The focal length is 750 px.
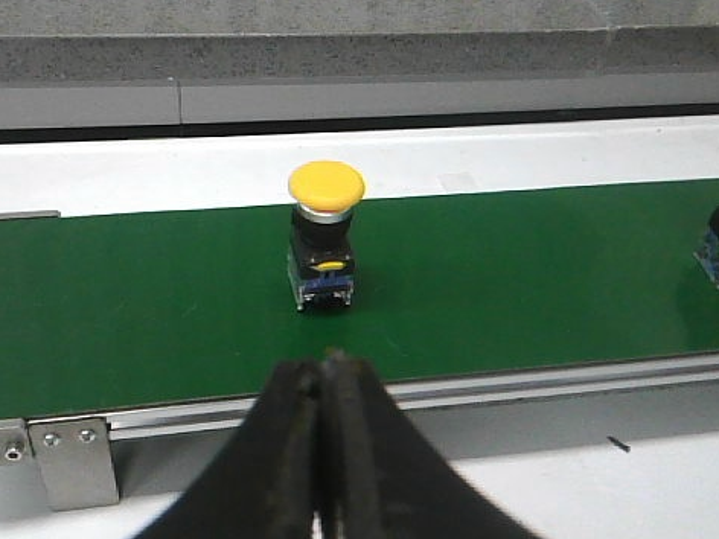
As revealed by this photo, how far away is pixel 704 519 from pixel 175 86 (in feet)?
1.581

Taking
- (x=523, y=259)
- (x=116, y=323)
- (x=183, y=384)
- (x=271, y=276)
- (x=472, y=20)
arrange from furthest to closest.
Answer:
1. (x=472, y=20)
2. (x=523, y=259)
3. (x=271, y=276)
4. (x=116, y=323)
5. (x=183, y=384)

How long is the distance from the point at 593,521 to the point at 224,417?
0.201 metres

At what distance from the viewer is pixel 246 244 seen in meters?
0.435

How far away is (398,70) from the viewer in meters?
0.637

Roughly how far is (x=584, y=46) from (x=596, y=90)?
5.9 centimetres

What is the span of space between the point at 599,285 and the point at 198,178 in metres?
0.323

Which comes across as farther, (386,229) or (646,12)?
(646,12)

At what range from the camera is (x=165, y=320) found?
0.384 meters

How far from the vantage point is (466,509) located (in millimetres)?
77

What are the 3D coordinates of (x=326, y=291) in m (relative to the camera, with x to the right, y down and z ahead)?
(-0.017, 0.012, 0.390)

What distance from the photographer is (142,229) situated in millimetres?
437

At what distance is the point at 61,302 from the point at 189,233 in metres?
0.085

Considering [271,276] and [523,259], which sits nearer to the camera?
[271,276]

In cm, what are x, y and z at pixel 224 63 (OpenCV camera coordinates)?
(-11.0, -16.9, 60.1)

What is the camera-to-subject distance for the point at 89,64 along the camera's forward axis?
57.9 centimetres

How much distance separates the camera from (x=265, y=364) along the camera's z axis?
37.0 cm

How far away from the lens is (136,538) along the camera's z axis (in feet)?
0.227

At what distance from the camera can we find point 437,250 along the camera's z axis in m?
0.448

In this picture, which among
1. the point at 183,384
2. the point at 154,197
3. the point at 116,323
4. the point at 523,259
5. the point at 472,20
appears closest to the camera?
the point at 183,384

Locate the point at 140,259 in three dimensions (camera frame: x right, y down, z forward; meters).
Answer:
(-0.124, -0.006, 0.417)

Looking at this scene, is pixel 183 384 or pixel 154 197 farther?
pixel 154 197

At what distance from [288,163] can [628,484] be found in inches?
13.95
